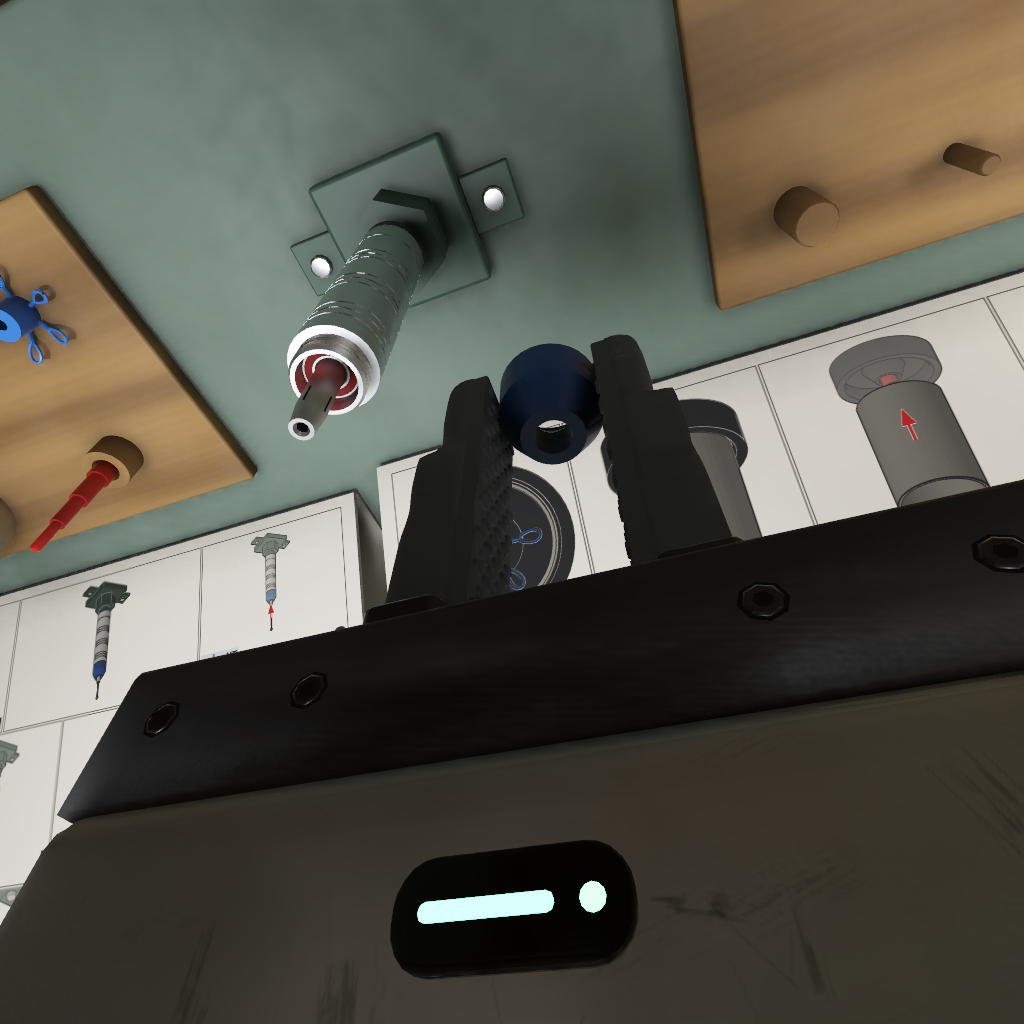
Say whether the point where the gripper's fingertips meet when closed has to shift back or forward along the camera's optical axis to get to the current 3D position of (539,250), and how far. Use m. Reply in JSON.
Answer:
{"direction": "forward", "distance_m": 0.122}

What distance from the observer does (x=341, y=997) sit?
44 millimetres

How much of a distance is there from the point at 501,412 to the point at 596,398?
0.073 feet

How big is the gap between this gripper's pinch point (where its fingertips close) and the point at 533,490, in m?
0.162

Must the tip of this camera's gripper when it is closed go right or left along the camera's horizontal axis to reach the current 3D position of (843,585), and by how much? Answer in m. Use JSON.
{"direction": "right", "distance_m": 0.022}

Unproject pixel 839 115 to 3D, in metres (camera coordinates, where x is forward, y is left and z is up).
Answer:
(0.229, -0.126, 0.152)

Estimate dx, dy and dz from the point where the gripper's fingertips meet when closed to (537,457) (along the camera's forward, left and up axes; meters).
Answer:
(-0.011, 0.003, -0.017)

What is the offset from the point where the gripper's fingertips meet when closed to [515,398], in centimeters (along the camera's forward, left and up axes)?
(-1.4, 0.9, -0.4)

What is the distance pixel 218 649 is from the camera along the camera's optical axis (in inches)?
13.79

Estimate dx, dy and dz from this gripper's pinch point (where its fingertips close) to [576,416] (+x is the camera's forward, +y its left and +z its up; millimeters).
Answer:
(-18, -5, -9)

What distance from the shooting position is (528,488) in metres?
0.311

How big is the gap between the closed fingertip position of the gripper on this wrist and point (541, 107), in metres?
0.157

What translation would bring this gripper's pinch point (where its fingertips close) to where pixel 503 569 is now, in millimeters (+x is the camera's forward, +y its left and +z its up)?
(-33, 11, -41)

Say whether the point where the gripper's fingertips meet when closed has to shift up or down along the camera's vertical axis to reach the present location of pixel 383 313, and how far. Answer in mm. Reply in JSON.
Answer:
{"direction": "up", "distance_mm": 29}

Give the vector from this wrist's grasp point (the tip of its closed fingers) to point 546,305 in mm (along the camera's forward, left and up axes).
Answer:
(138, -7, 70)

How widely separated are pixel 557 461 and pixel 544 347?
2.8 cm

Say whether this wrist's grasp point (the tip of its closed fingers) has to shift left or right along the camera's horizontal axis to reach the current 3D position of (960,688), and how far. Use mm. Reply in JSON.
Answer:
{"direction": "right", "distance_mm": 25}

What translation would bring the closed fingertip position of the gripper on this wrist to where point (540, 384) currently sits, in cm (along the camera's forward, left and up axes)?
(-1.7, 0.3, -0.1)

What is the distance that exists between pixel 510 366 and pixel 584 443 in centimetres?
2.8

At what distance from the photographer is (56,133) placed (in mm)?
244
